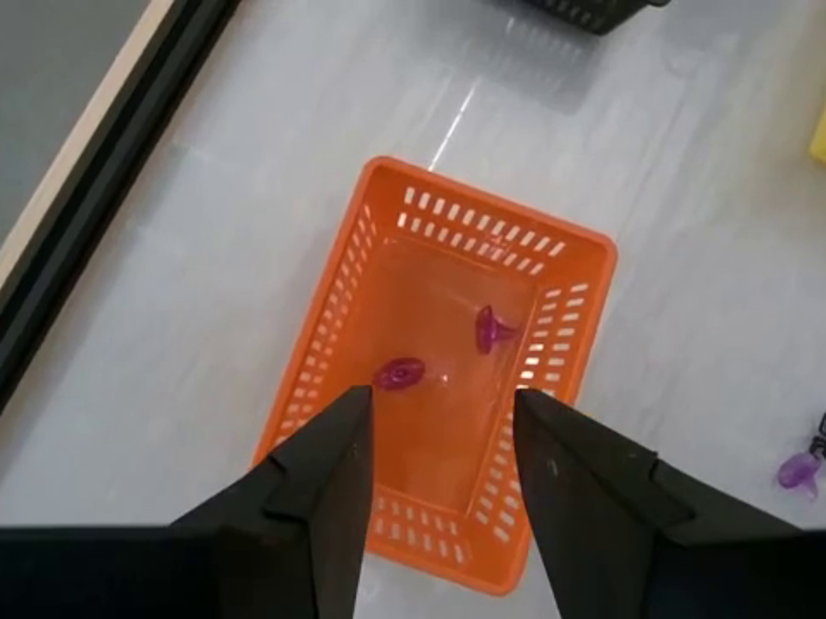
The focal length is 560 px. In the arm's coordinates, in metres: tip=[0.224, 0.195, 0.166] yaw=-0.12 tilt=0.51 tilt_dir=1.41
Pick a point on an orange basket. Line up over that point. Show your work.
Orange basket: at (441, 387)
Spot straight below the gripper: (411, 407)
Offset right in the picture ≈ 0.016 m
Offset up in the picture ≈ 0.010 m
Picture right, in the arm's axes = (cos(yaw), sin(yaw)) = (cos(-0.12), sin(-0.12)) = (0.993, -0.120)
Picture up, in the arm's axes = (-sin(yaw), cos(yaw)) = (0.120, 0.993)
Move = offset right · picture right + offset up · picture up = 0.016 · (0.993, -0.120) + 0.010 · (0.120, 0.993) = (0.017, 0.008) m
New position = tip + move = (0.224, 0.195) + (0.017, 0.008) = (0.241, 0.203) m
Distance to move = √(0.017² + 0.008²) = 0.019 m
Already lined up (within 0.02 m)? 0.019 < 0.02, so yes
